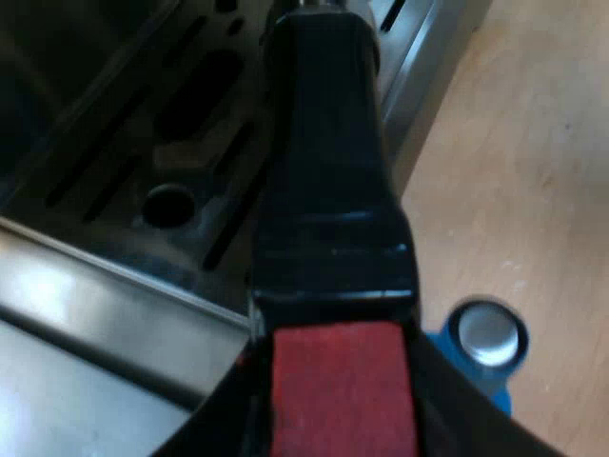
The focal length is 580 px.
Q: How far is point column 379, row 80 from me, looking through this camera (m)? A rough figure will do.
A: I'd say 0.25 meters.
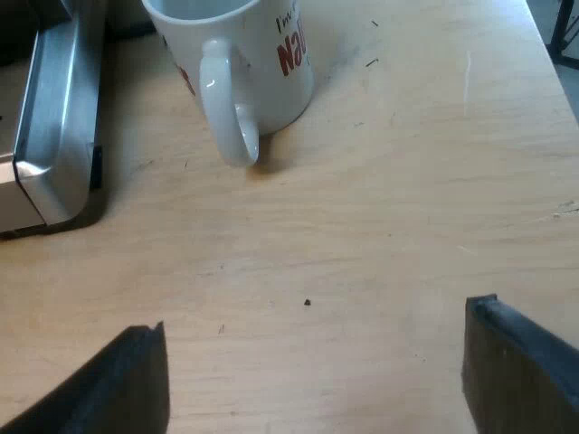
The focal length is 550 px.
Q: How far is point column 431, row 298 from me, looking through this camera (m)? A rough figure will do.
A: I'd say 0.28 meters.
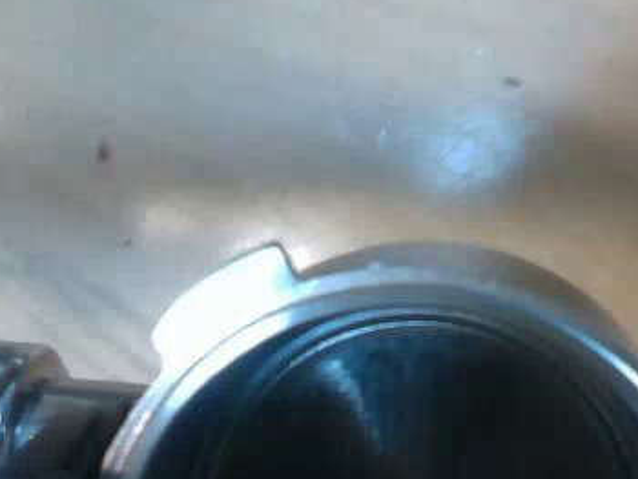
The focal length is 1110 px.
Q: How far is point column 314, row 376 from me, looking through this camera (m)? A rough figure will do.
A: I'd say 0.11 meters.
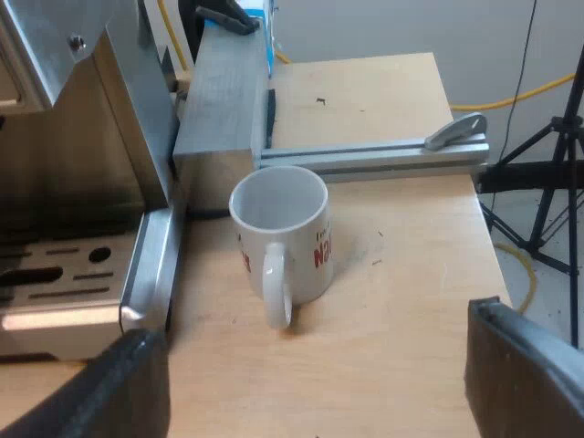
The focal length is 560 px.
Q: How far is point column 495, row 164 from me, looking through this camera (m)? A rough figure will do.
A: I'd say 1.52 meters.
